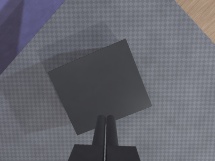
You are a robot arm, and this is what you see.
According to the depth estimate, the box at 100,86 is 0.29 meters from the camera.
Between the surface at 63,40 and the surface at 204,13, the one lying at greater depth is the surface at 204,13.
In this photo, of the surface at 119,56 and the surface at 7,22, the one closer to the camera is the surface at 119,56.
